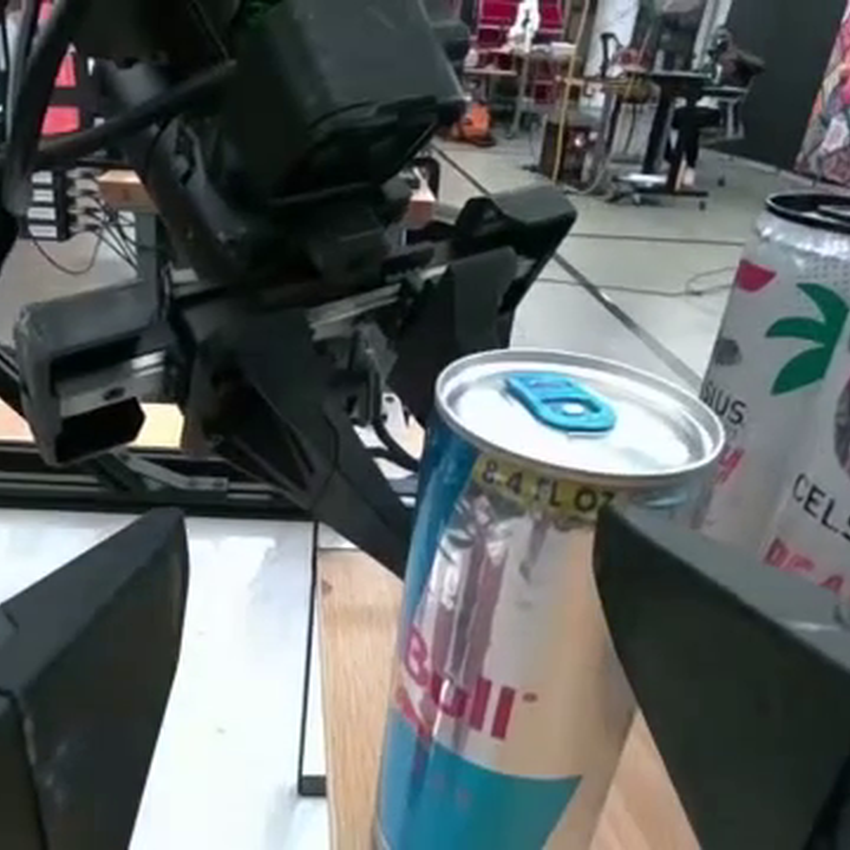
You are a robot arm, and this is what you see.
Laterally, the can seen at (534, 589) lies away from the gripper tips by 3 cm to the right.
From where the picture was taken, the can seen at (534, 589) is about 13 cm away.
